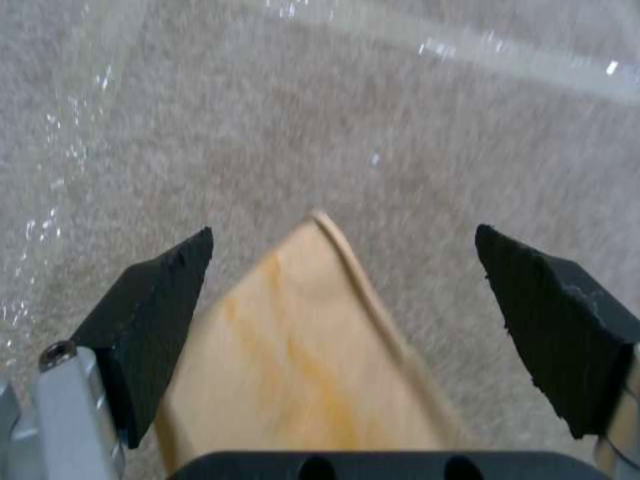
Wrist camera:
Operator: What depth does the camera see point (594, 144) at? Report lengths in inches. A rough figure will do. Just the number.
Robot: 11
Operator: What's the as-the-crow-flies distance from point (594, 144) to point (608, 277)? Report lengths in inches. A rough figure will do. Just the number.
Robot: 4
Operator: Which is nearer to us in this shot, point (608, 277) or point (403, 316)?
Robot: point (403, 316)
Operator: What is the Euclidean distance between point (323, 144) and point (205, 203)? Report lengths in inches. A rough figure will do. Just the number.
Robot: 3
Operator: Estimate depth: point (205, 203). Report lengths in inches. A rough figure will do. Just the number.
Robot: 8
